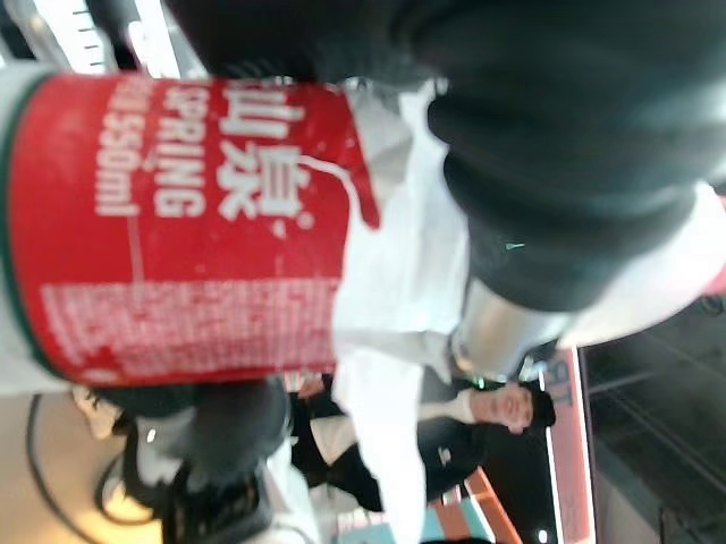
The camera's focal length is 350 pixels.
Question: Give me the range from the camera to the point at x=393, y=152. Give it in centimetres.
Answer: roughly 7.2 cm

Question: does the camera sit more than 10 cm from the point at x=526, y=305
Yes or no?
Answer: no

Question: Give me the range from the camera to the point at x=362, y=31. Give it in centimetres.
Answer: roughly 6.1 cm

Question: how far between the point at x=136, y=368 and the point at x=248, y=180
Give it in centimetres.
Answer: roughly 4.9 cm

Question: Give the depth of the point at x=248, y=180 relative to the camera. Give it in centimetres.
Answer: roughly 6.9 cm

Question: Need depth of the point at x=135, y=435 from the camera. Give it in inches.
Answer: roughly 6.8 in

